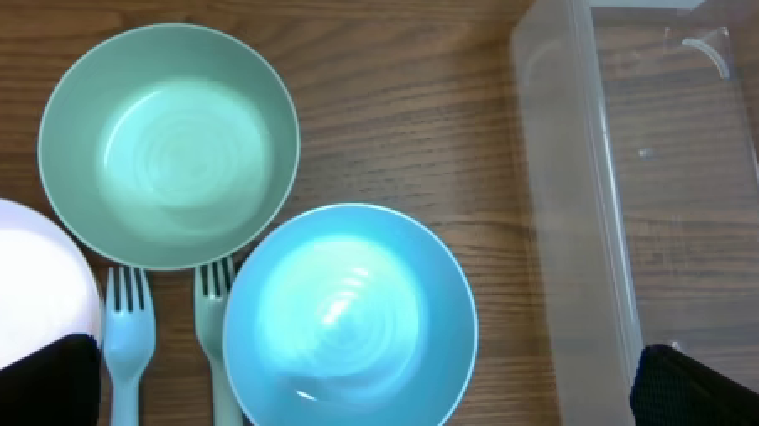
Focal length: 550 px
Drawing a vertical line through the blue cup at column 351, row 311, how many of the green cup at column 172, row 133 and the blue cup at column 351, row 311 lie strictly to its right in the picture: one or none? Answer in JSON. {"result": "none"}
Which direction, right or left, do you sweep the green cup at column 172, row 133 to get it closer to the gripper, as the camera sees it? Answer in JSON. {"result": "right"}
